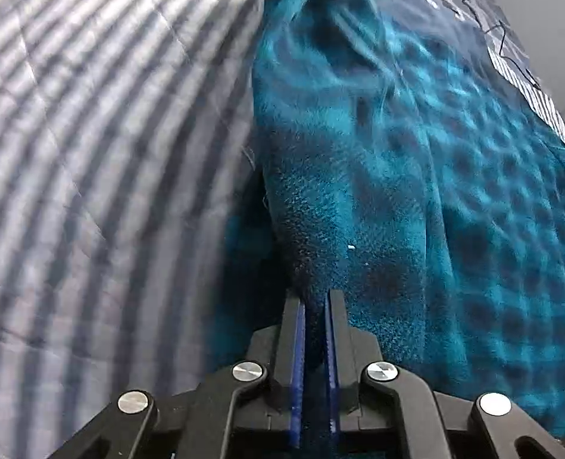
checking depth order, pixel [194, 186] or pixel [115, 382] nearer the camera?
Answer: pixel [115, 382]
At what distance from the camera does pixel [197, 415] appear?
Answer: ~6.6 centimetres
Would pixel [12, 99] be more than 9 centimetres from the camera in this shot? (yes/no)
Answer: yes
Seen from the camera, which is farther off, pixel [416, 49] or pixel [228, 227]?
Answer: pixel [416, 49]
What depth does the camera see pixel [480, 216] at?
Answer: ~29.4 centimetres
